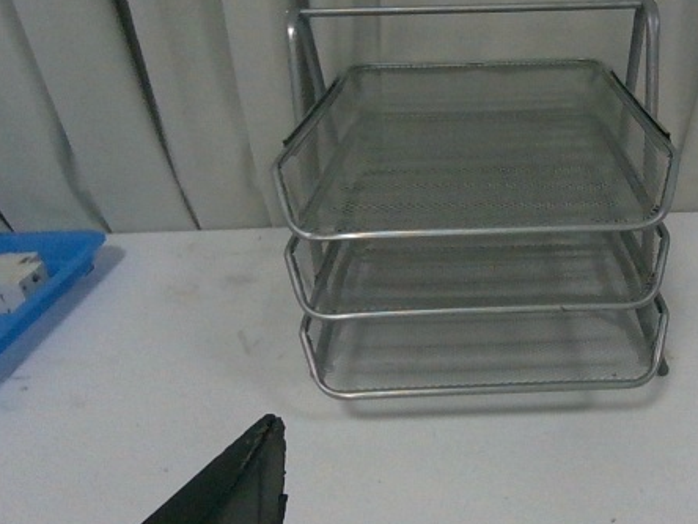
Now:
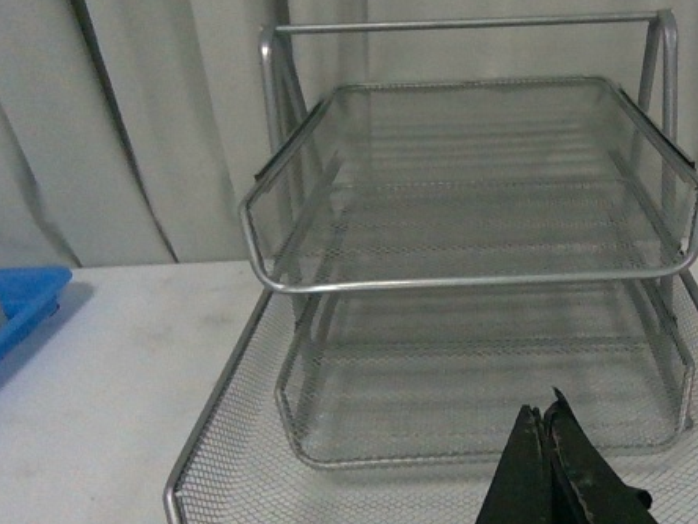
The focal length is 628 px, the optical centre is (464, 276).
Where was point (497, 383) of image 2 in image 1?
[495, 334]
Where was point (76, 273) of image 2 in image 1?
[108, 237]
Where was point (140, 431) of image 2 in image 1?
[175, 372]
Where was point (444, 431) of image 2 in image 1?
[446, 374]
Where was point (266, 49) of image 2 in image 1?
[291, 29]
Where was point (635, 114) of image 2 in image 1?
[622, 92]
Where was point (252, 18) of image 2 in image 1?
[275, 2]
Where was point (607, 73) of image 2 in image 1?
[599, 56]
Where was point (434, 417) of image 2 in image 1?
[438, 362]
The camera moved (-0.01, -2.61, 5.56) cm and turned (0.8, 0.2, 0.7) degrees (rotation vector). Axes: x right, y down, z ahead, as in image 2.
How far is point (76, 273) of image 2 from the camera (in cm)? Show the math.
In image 1: (108, 237)
Lens distortion: small
Without the rotation = (108, 237) rotated by (-0.8, -0.2, -0.7) degrees = (105, 250)
Disparity in x = 105 - 76 = 29 px
Pixels from centre = 105 - 464 = -359 px
Depth = (focal length * move right - pixels from centre * move ahead) / disparity = (628 * (-0.01) - (-359) * 5.56) / 29 = (-6.28 - (-1996.04)) / 29 = 1989.76 / 29 = 68.6 cm
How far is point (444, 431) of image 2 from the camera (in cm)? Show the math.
In image 1: (446, 374)
Lens distortion: small
Without the rotation = (446, 374) rotated by (-0.8, -0.2, -0.7) degrees = (445, 383)
Disparity in y = 383 - 431 = -48 px
Pixels from centre = 383 - 276 = 107 px
Depth = (focal length * move down - pixels from centre * move ahead) / disparity = (628 * (-2.61) - 107 * 5.56) / (-48) = (-1639.08 - 594.92) / (-48) = -2234 / (-48) = 46.5 cm
